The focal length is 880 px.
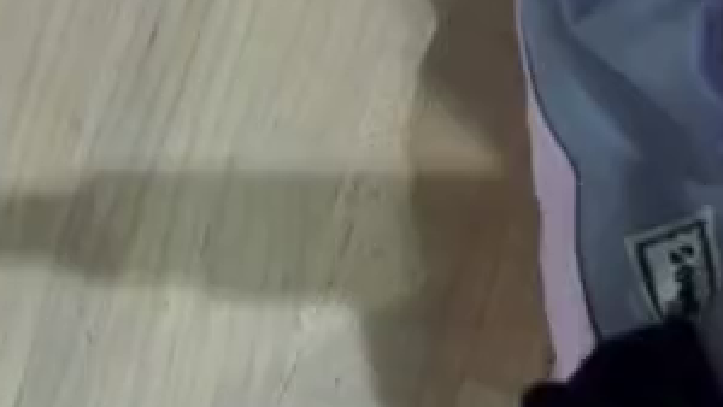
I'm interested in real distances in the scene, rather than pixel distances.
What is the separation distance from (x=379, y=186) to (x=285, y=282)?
1.42 inches

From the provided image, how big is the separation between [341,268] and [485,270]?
39mm

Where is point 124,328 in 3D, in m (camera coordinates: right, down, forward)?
(-0.060, 0.032, 0.235)

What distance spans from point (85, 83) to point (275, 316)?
0.251 feet

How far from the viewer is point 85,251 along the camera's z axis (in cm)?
23.7

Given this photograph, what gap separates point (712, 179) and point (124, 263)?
148 millimetres

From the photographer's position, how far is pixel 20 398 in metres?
0.232

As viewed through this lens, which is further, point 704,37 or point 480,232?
point 480,232

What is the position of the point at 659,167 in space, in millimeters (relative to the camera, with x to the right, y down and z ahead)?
(62, -8, 178)

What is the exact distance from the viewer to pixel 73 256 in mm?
237

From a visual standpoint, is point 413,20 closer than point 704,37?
No

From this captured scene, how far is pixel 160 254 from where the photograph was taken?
0.779ft

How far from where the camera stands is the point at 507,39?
0.248 meters

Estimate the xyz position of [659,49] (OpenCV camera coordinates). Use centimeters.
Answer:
(6.2, -3.2, 17.9)

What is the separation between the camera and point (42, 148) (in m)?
0.240

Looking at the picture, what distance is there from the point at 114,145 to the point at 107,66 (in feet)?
0.068

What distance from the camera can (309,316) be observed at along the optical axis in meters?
0.237

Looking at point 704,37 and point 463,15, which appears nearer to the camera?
point 704,37

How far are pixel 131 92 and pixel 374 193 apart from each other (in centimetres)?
6.7

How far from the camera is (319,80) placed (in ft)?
0.803

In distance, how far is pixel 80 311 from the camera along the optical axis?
0.235 m
